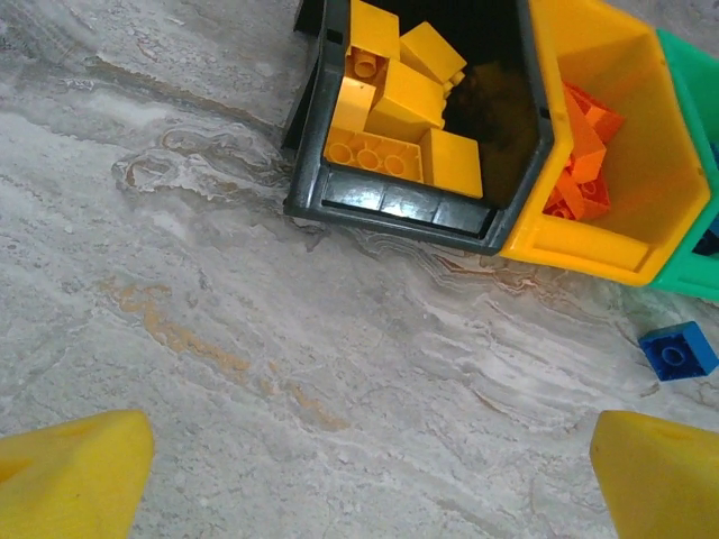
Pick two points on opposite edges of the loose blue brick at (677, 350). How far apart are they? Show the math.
Actual size ≈ 3.5 cm
Endpoints: (665, 328), (693, 377)
Size in the image = √((693 - 665)² + (377 - 328)²) = 56 px
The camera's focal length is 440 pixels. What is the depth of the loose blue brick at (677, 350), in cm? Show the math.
Distance = focal length · actual size / size in the image = 440 · 3.5 / 56 = 27.5 cm
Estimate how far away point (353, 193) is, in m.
0.206
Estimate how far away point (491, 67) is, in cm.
26.1
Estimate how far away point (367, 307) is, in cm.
23.3
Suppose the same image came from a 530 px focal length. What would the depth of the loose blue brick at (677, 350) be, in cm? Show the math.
Distance = focal length · actual size / size in the image = 530 · 3.5 / 56 = 33.1 cm
